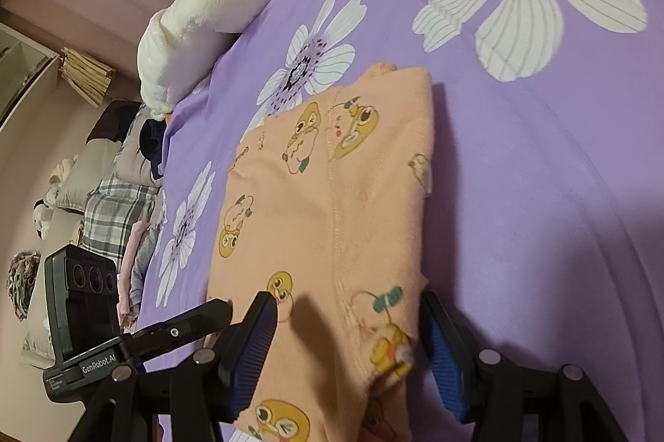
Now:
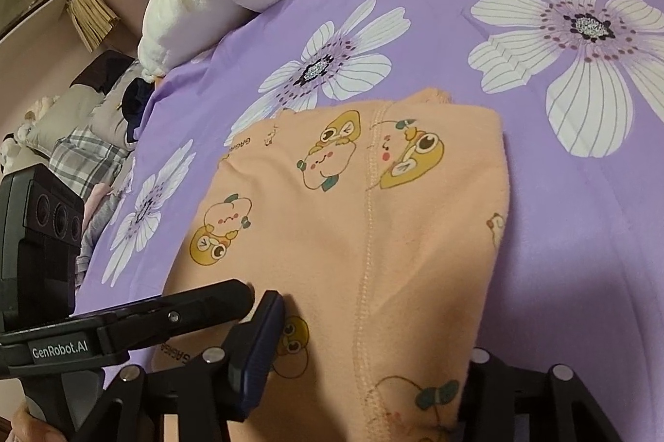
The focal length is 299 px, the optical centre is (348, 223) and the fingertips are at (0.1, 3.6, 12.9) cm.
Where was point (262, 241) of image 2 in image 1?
[262, 223]
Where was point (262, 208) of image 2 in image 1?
[260, 199]
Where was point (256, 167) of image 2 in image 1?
[253, 168]
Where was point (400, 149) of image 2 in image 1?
[347, 125]
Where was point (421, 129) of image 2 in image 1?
[361, 105]
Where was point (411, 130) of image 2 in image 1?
[354, 107]
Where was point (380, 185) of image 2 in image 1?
[335, 157]
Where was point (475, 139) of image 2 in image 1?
[400, 100]
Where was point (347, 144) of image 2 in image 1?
[312, 131]
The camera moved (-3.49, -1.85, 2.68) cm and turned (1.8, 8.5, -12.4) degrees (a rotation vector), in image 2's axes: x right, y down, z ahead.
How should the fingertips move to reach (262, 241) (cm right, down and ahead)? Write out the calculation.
Match in image 1: (262, 223)
Lens distortion: small
Without the rotation = (262, 223) rotated by (-1.8, -8.5, 12.4) degrees = (213, 208)
Shift in x = 213 - 262 = -49 px
Pixels from centre = 213 - 348 = -135 px
Depth = (focal length * move right - pixels from centre * move ahead) / shift = (299 * (-3.49) - (-135) * 2.68) / (-49) = (-1043.51 - (-361.8)) / (-49) = -681.71 / (-49) = 13.9 cm
Right of the camera = (x - centre x) * depth / focal length = (262 - 348) * 13.9 / 299 = -4.0 cm
Down from the camera = (y - centre y) * depth / focal length = (241 - 223) * 13.9 / 299 = 0.8 cm
Offset = (right, down, depth) - fingertips = (-4.0, 0.8, 13.9) - (0.1, 3.6, 12.9) = (-4.1, -2.8, 1.0) cm
Between the fingers? no
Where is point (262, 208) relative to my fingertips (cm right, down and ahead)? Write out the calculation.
Match in image 1: (260, 199)
Lens distortion: small
Without the rotation = (260, 199) rotated by (-1.8, -8.5, 12.4) degrees = (217, 183)
Shift in x = 217 - 262 = -45 px
Pixels from centre = 217 - 348 = -131 px
Depth = (focal length * move right - pixels from centre * move ahead) / shift = (299 * (-3.49) - (-131) * 2.68) / (-45) = (-1043.51 - (-351.08)) / (-45) = -692.43 / (-45) = 15.4 cm
Right of the camera = (x - centre x) * depth / focal length = (262 - 348) * 15.4 / 299 = -4.4 cm
Down from the camera = (y - centre y) * depth / focal length = (208 - 223) * 15.4 / 299 = -0.8 cm
Offset = (right, down, depth) - fingertips = (-4.4, -0.8, 15.4) - (0.1, 3.6, 12.9) = (-4.5, -4.4, 2.5) cm
Between the fingers? no
